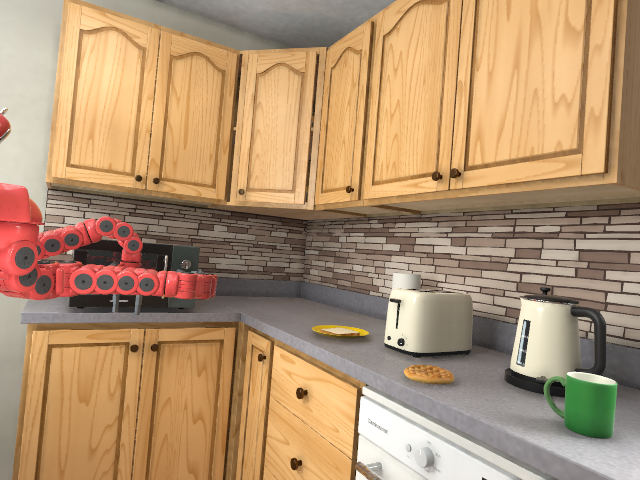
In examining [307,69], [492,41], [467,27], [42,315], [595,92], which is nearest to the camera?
[595,92]

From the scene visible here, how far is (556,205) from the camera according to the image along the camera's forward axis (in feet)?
4.494

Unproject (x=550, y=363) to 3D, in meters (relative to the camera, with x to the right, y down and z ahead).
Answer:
(0.531, 0.285, 1.016)

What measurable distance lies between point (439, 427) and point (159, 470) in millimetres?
1332

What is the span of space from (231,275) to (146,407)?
92.8cm

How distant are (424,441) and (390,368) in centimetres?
21.6

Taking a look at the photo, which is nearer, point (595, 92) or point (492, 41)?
point (595, 92)

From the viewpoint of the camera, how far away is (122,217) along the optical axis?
2232 millimetres

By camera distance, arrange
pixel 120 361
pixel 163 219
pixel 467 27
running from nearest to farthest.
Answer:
pixel 467 27
pixel 120 361
pixel 163 219

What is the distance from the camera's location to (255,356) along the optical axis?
70.88 inches

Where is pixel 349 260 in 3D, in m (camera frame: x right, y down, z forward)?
(0.156, 0.108, 2.332)

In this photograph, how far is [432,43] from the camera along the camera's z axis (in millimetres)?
1467

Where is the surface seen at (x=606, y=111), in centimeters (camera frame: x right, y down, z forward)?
(62.8, -28.2, 96.6)

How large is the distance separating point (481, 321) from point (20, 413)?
5.415 feet

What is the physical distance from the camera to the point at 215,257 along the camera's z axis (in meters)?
2.477

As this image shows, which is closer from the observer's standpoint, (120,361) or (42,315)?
(42,315)

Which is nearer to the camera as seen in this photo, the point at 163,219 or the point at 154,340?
the point at 154,340

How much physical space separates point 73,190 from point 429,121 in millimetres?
1690

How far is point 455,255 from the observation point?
1709mm

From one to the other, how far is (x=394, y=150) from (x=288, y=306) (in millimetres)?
1028

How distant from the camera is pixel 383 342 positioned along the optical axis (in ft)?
4.874

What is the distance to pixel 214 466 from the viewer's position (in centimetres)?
187.6

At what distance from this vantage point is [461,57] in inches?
53.03
